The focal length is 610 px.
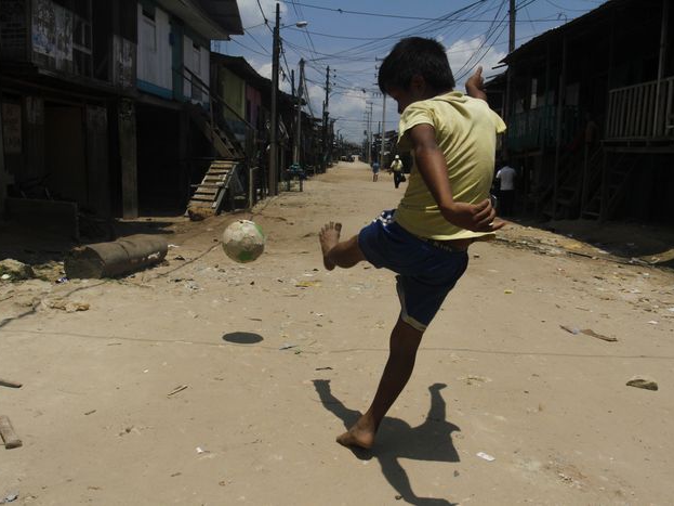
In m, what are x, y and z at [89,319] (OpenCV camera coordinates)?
(-2.08, 0.55, 5.13)

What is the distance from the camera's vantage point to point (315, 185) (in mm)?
34929

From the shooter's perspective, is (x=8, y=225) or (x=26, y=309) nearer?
(x=26, y=309)

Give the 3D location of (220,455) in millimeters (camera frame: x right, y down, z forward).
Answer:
(-546, 946, 2843)

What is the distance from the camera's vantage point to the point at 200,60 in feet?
66.8

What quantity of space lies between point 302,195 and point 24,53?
1633 cm

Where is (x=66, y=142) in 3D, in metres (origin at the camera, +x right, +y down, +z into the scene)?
(-6.00, -2.45, 13.54)

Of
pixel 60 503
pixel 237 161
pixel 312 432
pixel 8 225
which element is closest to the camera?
pixel 60 503

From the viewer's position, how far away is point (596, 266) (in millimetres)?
9687

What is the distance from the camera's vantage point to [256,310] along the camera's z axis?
5.85 meters

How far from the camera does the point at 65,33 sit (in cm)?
1056

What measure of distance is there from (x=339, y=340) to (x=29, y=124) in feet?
30.4

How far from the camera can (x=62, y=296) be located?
5810mm

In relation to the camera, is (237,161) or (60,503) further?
(237,161)

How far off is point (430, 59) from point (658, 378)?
3015 mm

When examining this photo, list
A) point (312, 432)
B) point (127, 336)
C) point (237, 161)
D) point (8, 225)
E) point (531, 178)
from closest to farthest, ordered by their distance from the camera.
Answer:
1. point (312, 432)
2. point (127, 336)
3. point (8, 225)
4. point (237, 161)
5. point (531, 178)

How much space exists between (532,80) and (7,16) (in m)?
17.9

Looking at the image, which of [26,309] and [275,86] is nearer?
[26,309]

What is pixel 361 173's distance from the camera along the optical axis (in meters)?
59.7

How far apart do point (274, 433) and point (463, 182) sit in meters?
1.57

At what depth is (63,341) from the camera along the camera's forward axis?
4.46 meters

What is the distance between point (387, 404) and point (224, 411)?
96 cm

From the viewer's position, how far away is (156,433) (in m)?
3.04
